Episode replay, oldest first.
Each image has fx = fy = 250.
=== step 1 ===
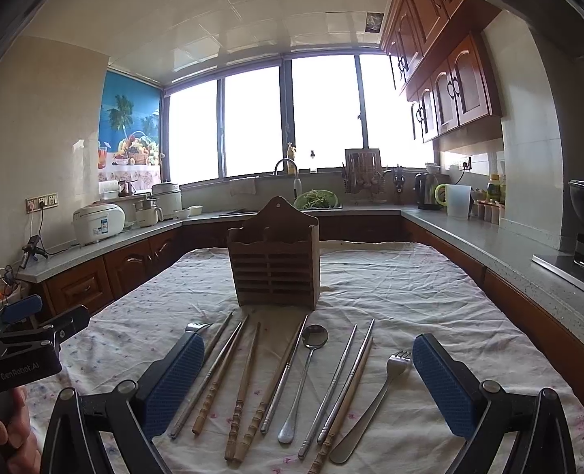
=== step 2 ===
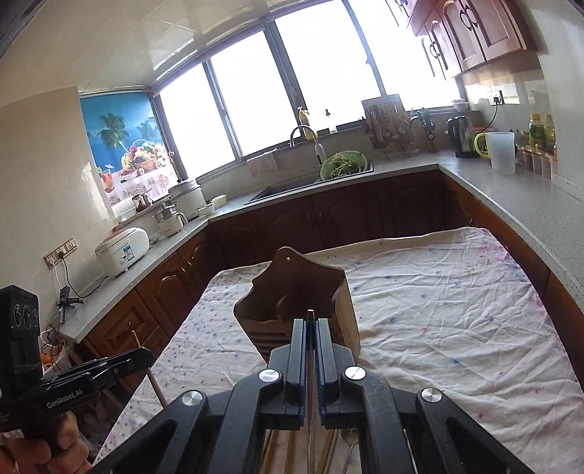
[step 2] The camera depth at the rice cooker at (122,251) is 117.9 centimeters.
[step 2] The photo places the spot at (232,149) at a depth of 213.8 centimeters.
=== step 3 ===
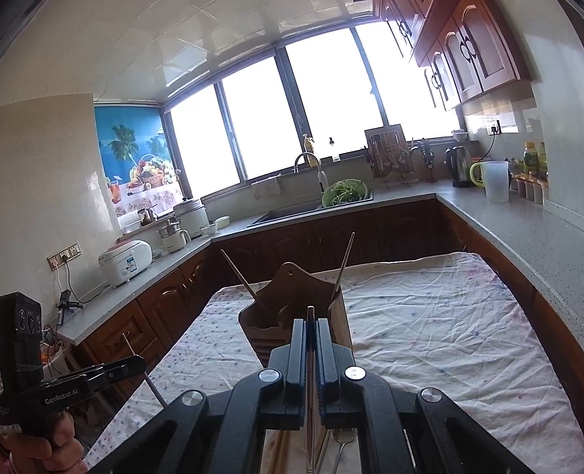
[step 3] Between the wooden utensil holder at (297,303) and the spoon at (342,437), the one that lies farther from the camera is the wooden utensil holder.
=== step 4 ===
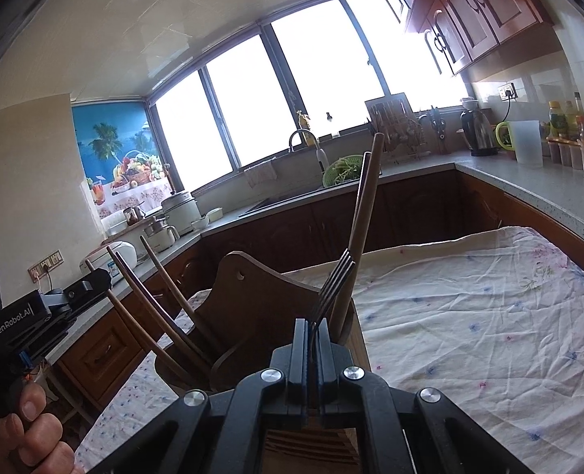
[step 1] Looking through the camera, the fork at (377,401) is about 19.2 centimeters away.
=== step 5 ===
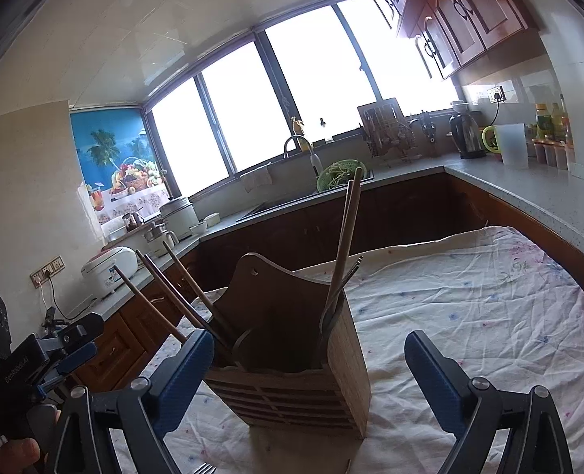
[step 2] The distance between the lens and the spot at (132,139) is 179.6 centimeters.
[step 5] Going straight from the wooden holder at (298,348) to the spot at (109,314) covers 103.6 centimeters.
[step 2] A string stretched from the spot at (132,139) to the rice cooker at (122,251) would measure 124.5 centimeters.
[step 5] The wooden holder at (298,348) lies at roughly 20.5 centimeters from the camera.
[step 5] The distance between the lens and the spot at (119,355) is 80.0 centimeters.
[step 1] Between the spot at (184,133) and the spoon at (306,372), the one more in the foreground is the spoon at (306,372).
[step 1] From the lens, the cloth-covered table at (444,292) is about 39.6 centimeters away.
